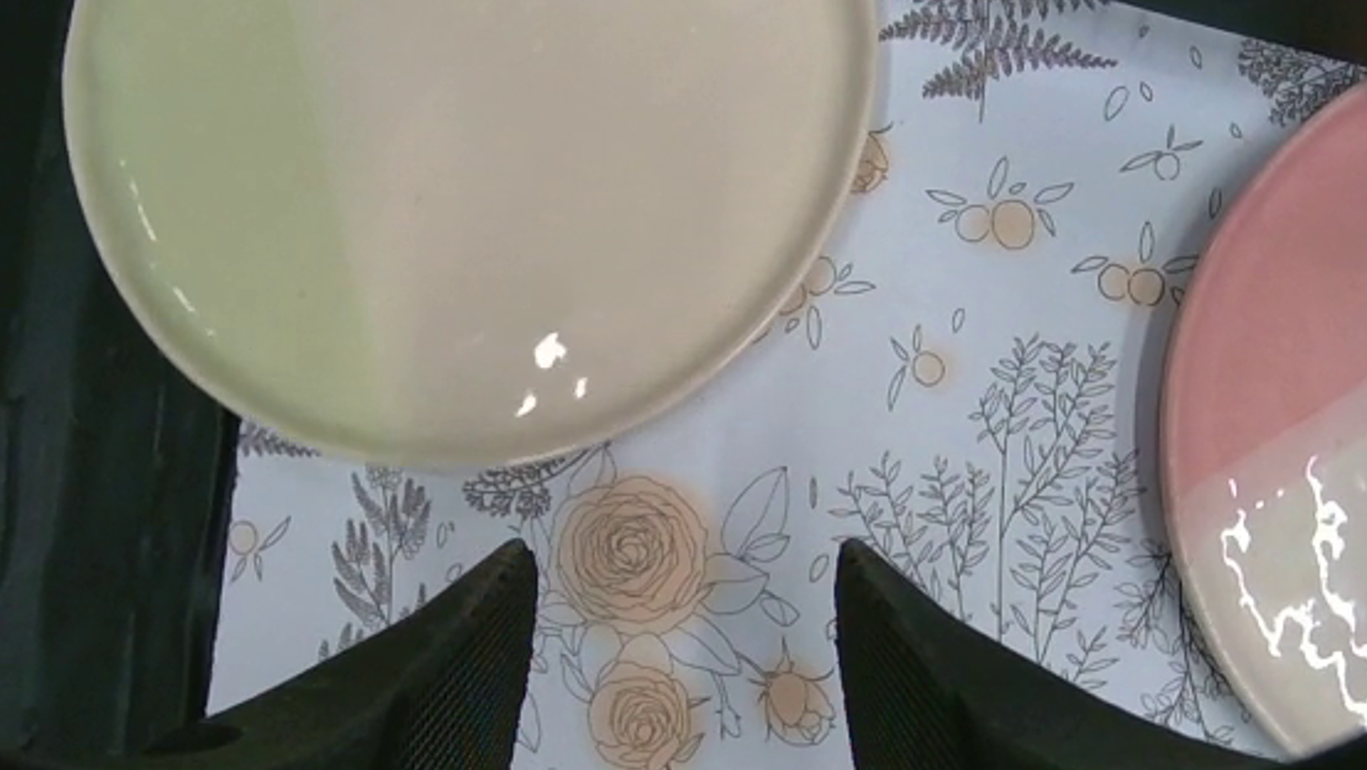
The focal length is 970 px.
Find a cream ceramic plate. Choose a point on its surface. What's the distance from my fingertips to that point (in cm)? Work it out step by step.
Where the fingertips would meet: pixel (682, 563), depth ≈ 14.9 cm
Cream ceramic plate: pixel (470, 132), depth ≈ 25.6 cm
Forward = object depth − fingertip depth = 25.6 − 14.9 = 10.7 cm
Right of the fingertips ≈ -5.7 cm
Down from the fingertips ≈ -10.0 cm
Straight-line distance = √(forward² + right² + down²) = √(10.7² + (-5.7)² + (-10.0)²) = 15.7 cm
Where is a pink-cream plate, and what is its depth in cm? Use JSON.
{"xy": [1323, 364], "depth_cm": 23.1}
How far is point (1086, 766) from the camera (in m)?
0.066
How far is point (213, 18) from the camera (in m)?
0.256
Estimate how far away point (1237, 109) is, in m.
0.245
